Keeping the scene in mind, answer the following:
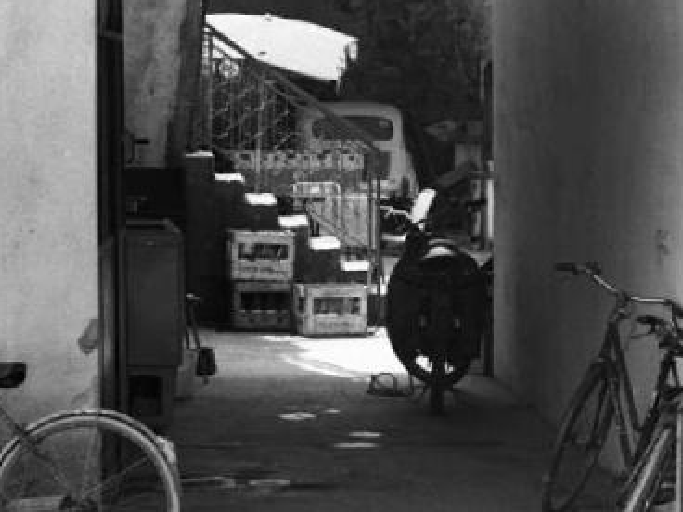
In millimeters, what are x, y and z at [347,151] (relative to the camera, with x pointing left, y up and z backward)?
(-65, 1050, -21028)

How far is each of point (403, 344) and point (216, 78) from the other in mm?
7870

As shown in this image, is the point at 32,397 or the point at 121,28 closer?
the point at 32,397

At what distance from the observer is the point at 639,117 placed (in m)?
10.5

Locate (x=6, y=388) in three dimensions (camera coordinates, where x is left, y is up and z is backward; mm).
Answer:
(1315, -521, -8311)

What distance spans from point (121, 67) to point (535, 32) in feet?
12.1

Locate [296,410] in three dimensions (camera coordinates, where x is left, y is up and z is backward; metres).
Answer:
(0.30, -1.01, -13.70)

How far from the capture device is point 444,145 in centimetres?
3247

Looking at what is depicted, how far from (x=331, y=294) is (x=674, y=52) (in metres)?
9.18

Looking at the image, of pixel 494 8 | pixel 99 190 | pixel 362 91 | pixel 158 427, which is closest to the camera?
pixel 99 190

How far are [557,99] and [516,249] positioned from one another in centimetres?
193

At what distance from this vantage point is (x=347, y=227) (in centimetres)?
2096

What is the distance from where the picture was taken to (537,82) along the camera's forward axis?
1355cm

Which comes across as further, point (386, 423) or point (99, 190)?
point (386, 423)

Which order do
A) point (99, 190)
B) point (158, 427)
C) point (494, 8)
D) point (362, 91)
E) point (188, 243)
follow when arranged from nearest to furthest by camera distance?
point (99, 190)
point (158, 427)
point (494, 8)
point (188, 243)
point (362, 91)

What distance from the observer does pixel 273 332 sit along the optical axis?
18859 millimetres

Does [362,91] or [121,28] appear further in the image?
[362,91]

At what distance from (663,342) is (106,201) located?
3.22m

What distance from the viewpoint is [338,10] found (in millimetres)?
31576

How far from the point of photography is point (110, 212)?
10255 mm

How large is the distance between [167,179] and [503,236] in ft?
8.49

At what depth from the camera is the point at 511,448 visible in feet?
39.9

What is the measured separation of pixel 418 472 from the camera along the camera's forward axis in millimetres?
11247
